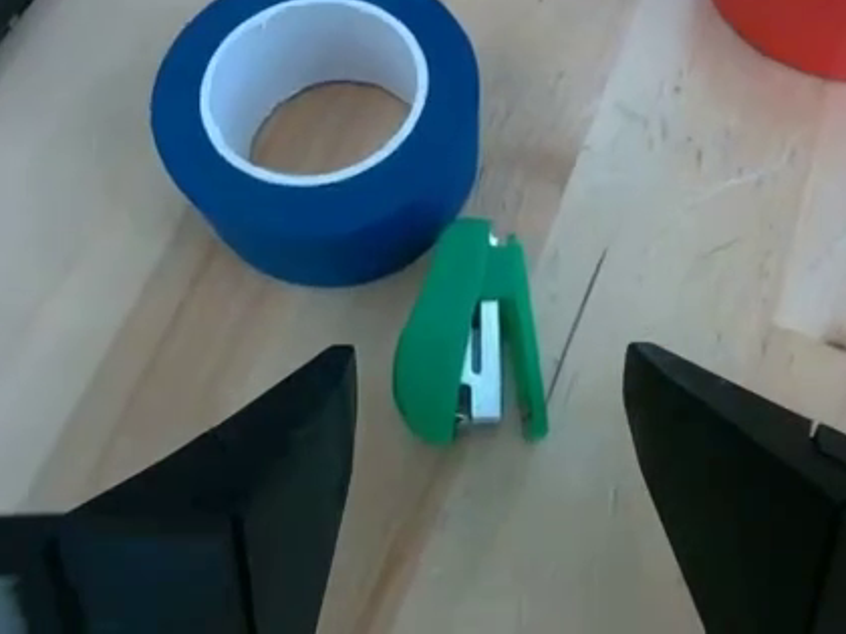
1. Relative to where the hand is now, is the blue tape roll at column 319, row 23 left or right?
The answer is left.
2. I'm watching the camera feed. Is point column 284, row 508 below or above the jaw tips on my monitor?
In the photo, point column 284, row 508 is below the jaw tips.
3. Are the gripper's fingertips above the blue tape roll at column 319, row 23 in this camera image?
Nope.
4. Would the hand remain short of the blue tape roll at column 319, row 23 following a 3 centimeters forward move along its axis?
yep
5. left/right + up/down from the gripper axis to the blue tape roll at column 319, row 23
The gripper should go 3.5 centimeters to the left and 5.6 centimeters up.
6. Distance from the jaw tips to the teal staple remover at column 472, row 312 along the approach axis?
That'd be 1.1 centimeters.
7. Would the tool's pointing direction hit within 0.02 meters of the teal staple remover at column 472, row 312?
yep
